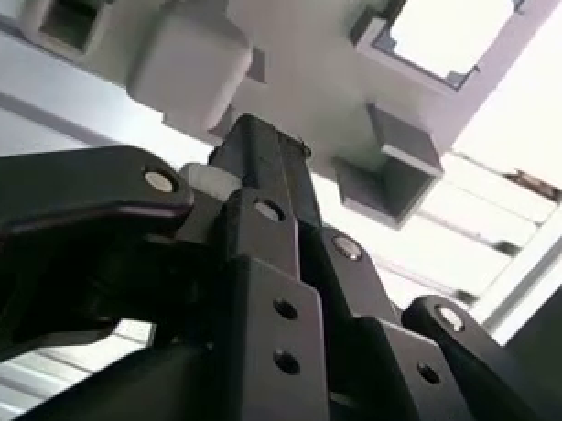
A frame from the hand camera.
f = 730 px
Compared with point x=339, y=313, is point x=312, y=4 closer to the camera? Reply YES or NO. NO
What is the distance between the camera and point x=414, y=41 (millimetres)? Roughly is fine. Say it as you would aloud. Three hundred thirty millimetres
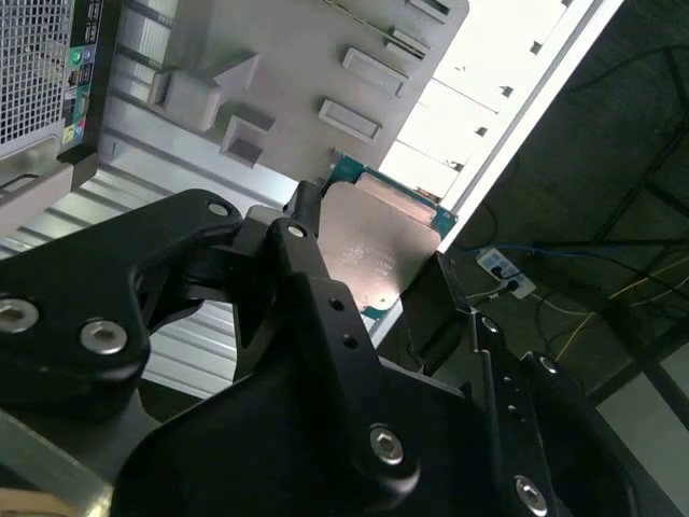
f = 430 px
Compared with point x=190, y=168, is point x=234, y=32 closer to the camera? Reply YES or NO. YES
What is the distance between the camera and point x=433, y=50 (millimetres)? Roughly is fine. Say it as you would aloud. Three hundred fifty-nine millimetres
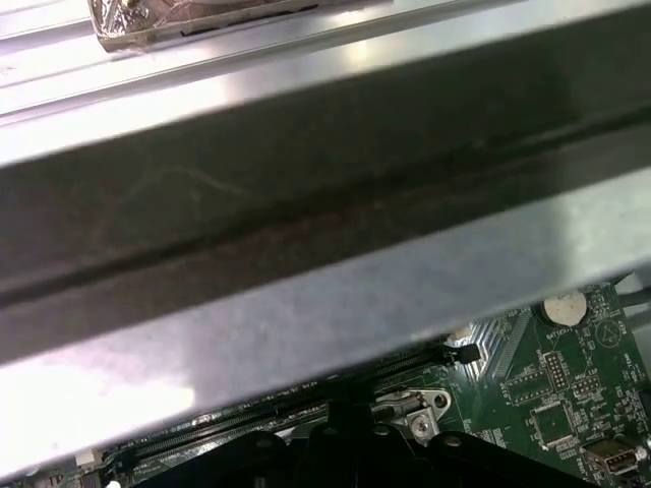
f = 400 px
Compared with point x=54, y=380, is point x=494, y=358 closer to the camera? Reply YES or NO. NO
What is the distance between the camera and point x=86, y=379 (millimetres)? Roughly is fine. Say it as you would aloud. Sixty-five millimetres
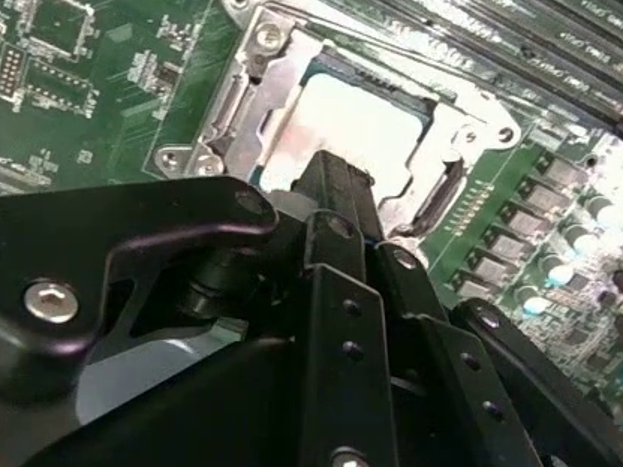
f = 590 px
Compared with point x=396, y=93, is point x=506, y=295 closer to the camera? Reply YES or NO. NO
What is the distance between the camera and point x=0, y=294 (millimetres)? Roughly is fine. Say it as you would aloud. Sixty-six millimetres
